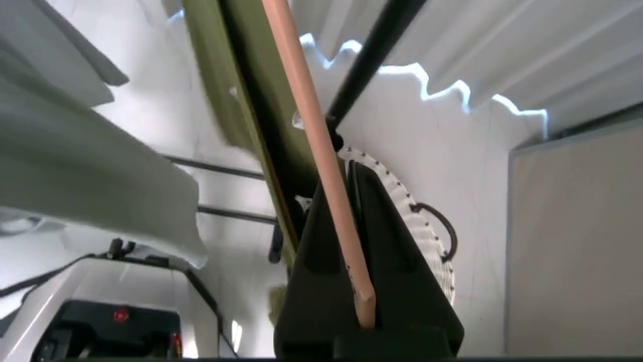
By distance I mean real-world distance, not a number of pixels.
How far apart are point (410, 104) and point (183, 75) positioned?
86.7 centimetres

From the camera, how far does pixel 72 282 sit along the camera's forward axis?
2.497ft

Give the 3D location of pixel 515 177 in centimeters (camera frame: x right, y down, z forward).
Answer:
(79.3, -0.6, 131.9)

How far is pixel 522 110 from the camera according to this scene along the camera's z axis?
1.401 m

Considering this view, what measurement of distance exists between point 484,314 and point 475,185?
0.489 meters

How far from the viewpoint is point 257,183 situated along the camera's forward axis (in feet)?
3.716

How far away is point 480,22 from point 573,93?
565 millimetres

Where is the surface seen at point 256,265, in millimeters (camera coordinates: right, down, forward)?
(-216, 291, 1090)

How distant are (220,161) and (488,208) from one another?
1.045 m

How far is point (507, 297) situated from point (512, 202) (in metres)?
0.367

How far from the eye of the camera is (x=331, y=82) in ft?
4.123

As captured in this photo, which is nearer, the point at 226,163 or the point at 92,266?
the point at 92,266

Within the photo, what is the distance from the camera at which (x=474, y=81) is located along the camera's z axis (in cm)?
126.0

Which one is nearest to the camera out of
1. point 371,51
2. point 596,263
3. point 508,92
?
point 371,51

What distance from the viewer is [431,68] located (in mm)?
1252

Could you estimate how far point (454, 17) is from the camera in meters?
0.986

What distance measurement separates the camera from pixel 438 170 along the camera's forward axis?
1.282 meters

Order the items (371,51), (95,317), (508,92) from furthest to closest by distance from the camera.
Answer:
(508,92) → (95,317) → (371,51)

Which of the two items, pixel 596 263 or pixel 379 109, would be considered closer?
pixel 596 263

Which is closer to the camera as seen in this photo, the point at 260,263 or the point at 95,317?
the point at 95,317

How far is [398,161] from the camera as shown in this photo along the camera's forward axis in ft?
4.112

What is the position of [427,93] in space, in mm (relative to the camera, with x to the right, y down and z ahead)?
(437, -353, 1339)

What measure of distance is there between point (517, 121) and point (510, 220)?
44.6 cm
